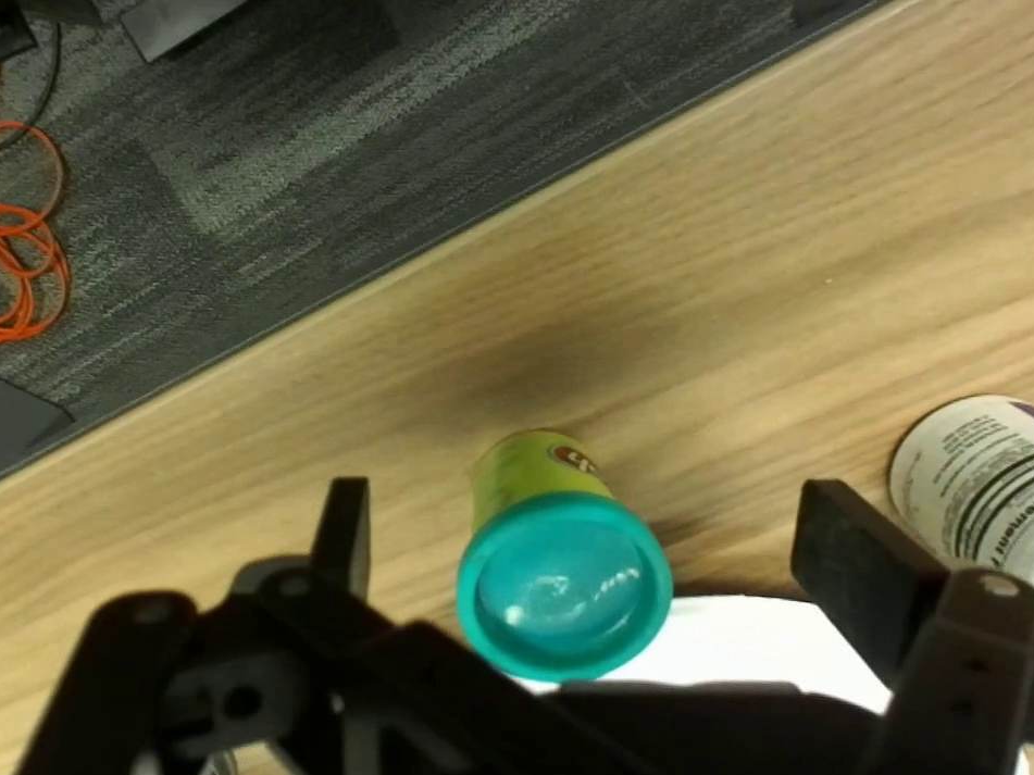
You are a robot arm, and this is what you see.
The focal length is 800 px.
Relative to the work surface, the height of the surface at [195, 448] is 0.0 centimetres.
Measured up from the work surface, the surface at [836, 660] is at 2.4 centimetres.
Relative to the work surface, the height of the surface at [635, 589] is 5.0 centimetres.
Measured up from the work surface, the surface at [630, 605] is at 5.0 centimetres.
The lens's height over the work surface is 20.9 centimetres.
